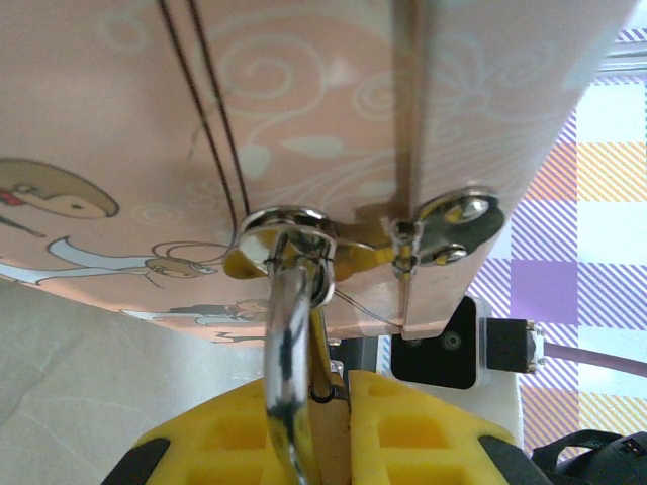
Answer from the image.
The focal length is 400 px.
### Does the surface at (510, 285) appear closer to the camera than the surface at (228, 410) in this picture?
No.

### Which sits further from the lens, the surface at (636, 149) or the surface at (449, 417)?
Looks like the surface at (636, 149).

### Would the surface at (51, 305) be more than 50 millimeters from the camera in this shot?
Yes.

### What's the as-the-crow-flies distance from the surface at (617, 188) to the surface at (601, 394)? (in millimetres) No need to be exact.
Estimated: 287 millimeters.

